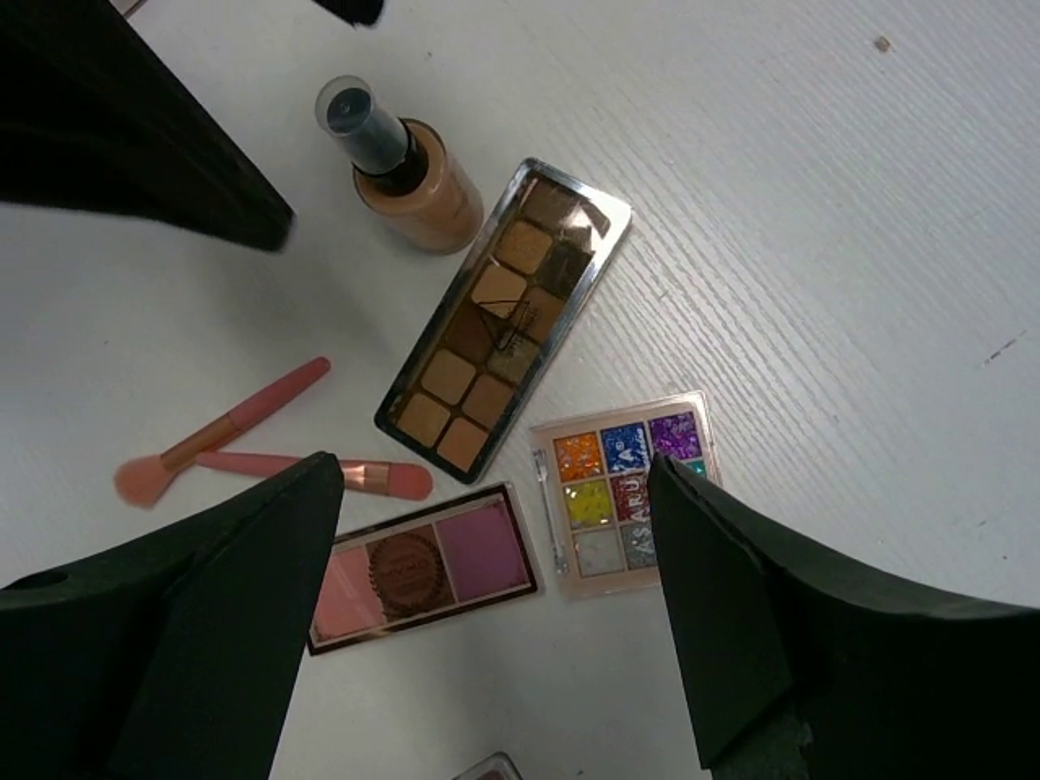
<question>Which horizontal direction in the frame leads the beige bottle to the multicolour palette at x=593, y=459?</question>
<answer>right</answer>
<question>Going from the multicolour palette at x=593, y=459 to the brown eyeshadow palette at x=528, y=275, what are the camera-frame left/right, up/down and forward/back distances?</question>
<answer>left by 0.026 metres, then up by 0.075 metres, then forward by 0.010 metres</answer>
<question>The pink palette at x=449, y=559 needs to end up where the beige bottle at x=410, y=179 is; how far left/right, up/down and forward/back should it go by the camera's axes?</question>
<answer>left by 0.009 metres, then up by 0.142 metres, then back by 0.043 metres</answer>
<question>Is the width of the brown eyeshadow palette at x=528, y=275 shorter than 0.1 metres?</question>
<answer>yes</answer>
